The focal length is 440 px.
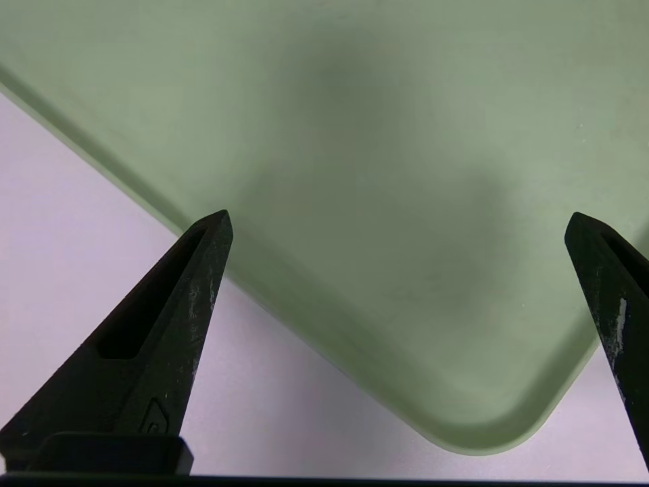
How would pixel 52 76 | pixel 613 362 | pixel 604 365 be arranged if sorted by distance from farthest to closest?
pixel 52 76 > pixel 604 365 > pixel 613 362

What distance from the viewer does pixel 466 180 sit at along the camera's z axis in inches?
7.60

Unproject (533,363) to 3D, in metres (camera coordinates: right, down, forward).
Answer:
(0.091, 0.052, 0.183)

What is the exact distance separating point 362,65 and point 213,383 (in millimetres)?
156

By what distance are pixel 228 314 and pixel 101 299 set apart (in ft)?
0.183

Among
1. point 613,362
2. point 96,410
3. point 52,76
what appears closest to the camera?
point 96,410

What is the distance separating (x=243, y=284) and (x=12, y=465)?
0.129m

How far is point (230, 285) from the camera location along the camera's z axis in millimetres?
195

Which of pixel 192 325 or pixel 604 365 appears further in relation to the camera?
pixel 604 365

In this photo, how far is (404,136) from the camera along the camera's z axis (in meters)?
0.197

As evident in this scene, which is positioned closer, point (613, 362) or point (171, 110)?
point (613, 362)

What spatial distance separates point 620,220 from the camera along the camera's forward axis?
0.614 ft

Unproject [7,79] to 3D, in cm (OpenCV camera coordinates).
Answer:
(-14.2, -7.4, 20.9)

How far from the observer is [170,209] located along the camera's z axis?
0.198 metres

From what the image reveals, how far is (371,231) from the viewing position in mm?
193

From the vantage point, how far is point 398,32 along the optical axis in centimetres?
20.3

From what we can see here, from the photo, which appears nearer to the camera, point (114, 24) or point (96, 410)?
point (96, 410)

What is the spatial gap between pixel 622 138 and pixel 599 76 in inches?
1.24

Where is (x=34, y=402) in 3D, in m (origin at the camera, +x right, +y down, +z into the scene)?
(-0.043, 0.023, 0.067)

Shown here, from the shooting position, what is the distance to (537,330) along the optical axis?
0.184 metres

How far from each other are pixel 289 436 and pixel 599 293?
140 millimetres

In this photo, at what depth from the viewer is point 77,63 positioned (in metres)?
0.208

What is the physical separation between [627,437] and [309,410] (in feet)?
0.455
